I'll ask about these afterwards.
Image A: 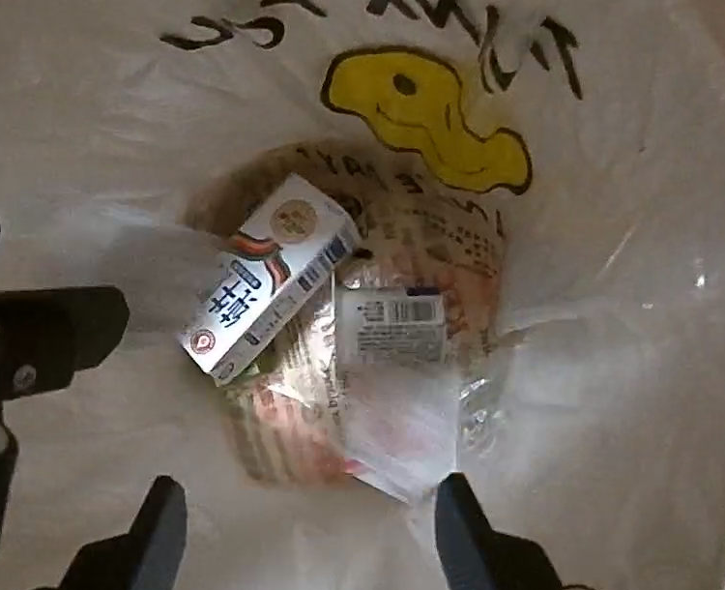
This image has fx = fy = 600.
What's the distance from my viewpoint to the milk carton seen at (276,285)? Around 32.9cm.
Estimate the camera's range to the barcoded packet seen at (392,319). 31.9cm.
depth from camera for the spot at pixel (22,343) Looks like 8.7cm.
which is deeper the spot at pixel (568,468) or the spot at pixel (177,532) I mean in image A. The spot at pixel (568,468) is further.
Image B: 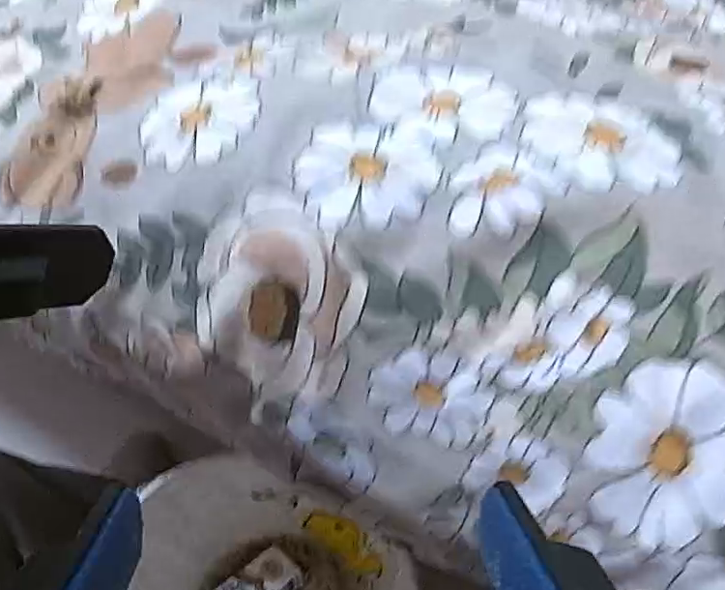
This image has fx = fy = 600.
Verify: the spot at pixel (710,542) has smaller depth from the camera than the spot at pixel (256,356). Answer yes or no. yes
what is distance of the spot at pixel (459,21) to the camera It's roughly 35.6cm from the lens.
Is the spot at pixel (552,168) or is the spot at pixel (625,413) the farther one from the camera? It's the spot at pixel (552,168).
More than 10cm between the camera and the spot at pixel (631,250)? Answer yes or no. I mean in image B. yes
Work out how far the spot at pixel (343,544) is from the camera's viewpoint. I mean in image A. The camera is 26.4cm from the spot at pixel (343,544).
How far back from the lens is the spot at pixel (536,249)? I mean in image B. Approximately 24.3cm.
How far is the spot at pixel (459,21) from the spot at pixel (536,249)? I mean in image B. approx 19.5cm
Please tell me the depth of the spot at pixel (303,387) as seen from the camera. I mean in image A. Looks like 37.4cm.
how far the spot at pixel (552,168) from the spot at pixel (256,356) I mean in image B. I get 16.2cm.
